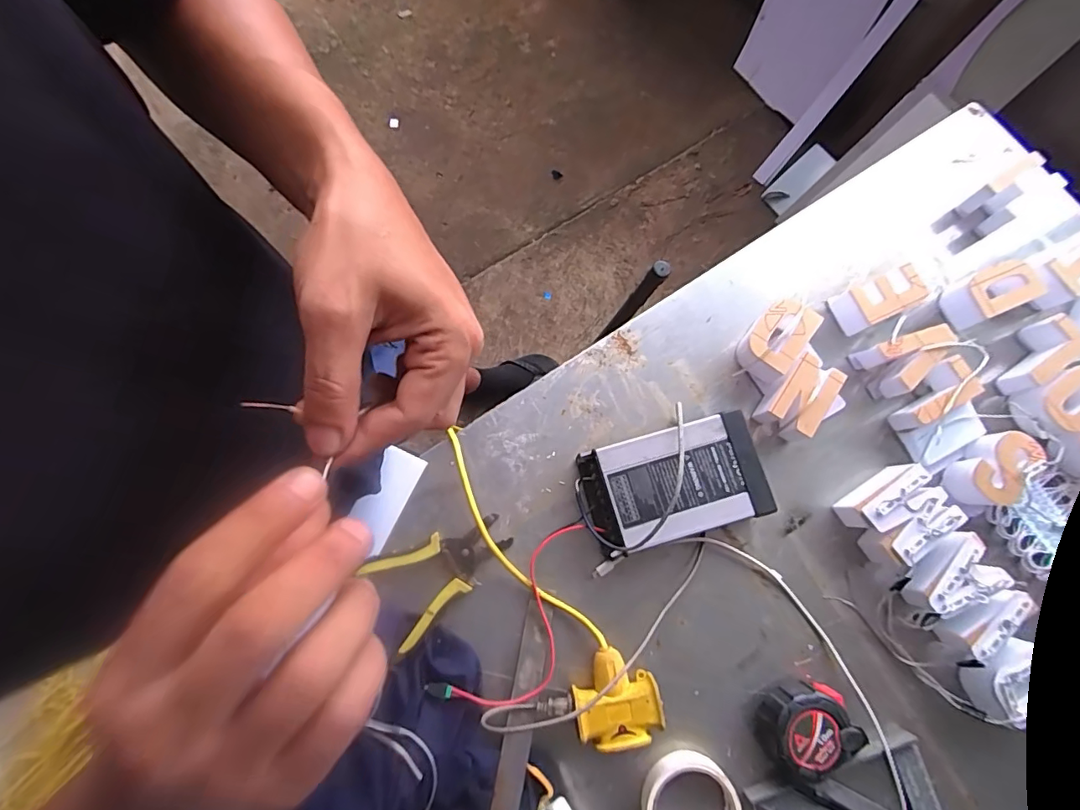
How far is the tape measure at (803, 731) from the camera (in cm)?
50.0
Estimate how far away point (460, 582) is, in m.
0.519
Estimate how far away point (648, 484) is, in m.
0.513
